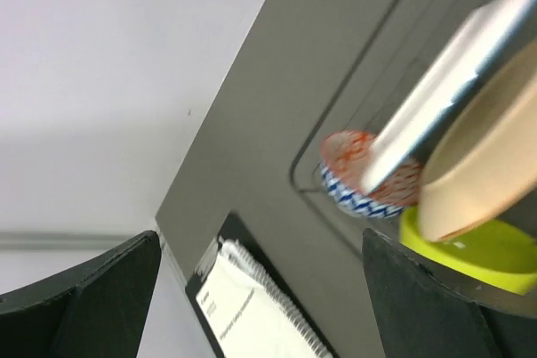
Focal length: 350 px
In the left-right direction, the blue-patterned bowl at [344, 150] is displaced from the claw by 96 millimeters to the right.
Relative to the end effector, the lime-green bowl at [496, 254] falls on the right.
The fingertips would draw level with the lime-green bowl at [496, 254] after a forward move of 63 millimeters.
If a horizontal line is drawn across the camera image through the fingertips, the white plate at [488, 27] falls above it.
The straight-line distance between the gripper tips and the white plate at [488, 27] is 191 millimeters.
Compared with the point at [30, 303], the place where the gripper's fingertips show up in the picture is higher.
